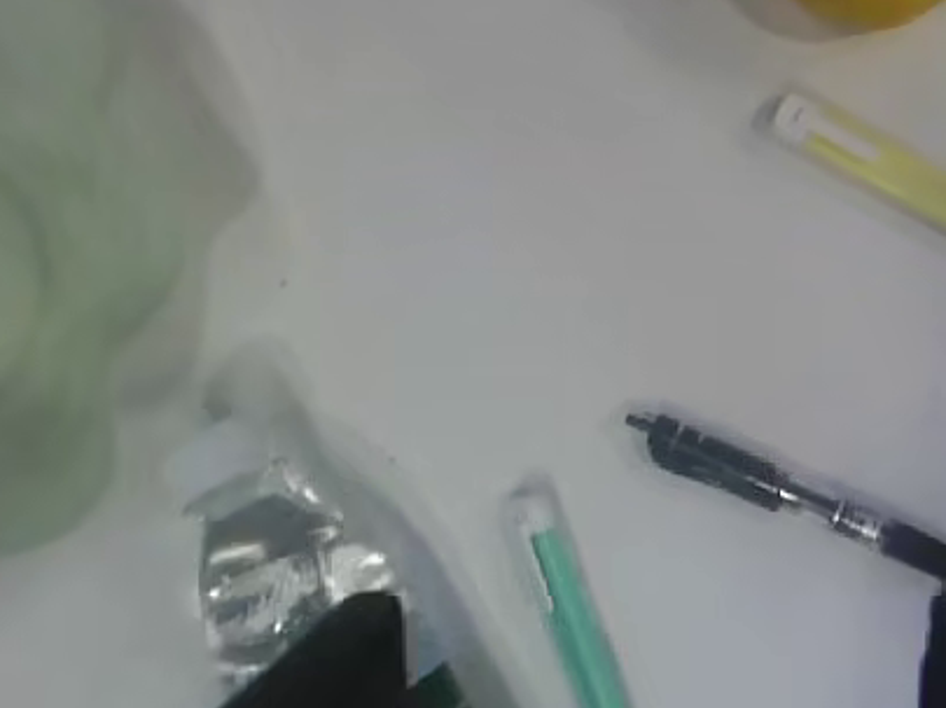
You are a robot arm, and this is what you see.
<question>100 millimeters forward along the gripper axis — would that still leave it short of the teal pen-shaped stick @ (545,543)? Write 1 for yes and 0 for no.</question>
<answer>1</answer>
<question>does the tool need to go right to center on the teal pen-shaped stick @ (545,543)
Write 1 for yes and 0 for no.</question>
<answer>0</answer>
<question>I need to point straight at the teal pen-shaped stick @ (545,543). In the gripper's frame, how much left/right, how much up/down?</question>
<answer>left 35 millimeters; down 110 millimeters</answer>
